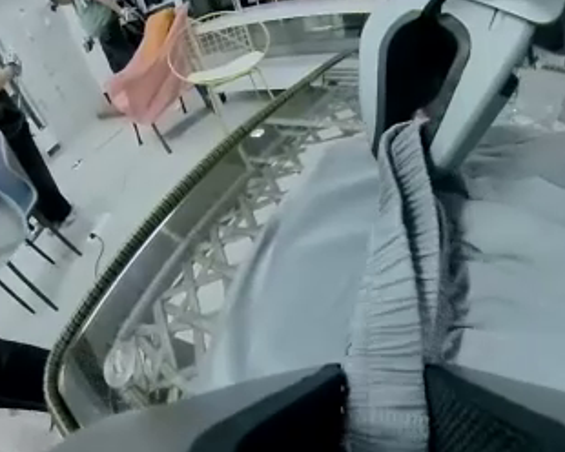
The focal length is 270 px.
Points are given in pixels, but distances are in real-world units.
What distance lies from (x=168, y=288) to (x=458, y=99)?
0.726 ft

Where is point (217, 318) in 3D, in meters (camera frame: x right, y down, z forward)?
(-0.041, 0.056, 0.171)

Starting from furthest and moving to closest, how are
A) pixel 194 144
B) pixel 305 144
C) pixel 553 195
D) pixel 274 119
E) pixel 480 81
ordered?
pixel 194 144, pixel 274 119, pixel 305 144, pixel 553 195, pixel 480 81

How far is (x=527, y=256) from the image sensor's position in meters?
0.115

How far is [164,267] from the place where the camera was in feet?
0.731

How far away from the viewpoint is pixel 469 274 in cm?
12.5

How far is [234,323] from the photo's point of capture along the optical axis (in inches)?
6.44

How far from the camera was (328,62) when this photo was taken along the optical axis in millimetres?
427

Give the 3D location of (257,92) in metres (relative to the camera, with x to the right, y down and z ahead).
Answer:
(-0.255, -1.140, 2.305)

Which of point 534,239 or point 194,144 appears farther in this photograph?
point 194,144

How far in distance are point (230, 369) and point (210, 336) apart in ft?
0.085

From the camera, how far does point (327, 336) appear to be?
13.9cm

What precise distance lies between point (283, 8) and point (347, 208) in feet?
6.538

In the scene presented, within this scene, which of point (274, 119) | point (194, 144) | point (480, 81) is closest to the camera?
point (480, 81)

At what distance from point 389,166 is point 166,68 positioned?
217.3 cm

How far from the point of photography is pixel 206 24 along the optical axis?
189.7 centimetres

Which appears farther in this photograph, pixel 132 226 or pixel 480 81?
pixel 132 226

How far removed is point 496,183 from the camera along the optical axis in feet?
0.501

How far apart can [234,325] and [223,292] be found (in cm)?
2.6

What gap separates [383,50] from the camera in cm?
14.0

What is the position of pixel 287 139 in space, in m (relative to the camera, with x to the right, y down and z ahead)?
(0.002, -0.093, 0.293)

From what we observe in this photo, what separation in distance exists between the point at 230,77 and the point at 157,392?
148.0 centimetres
